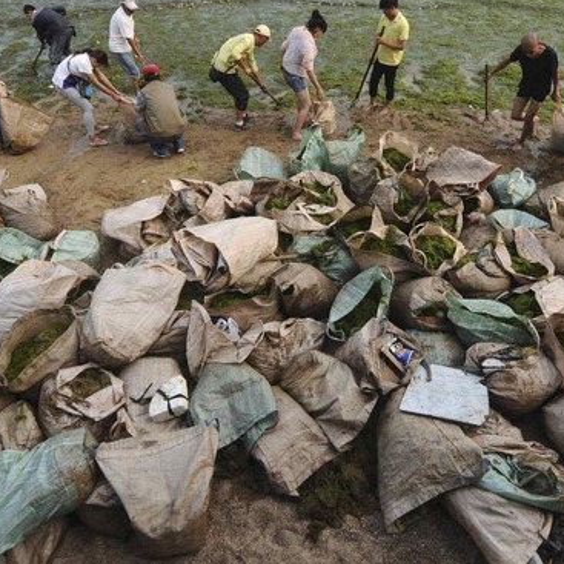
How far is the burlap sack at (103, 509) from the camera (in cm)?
260.2
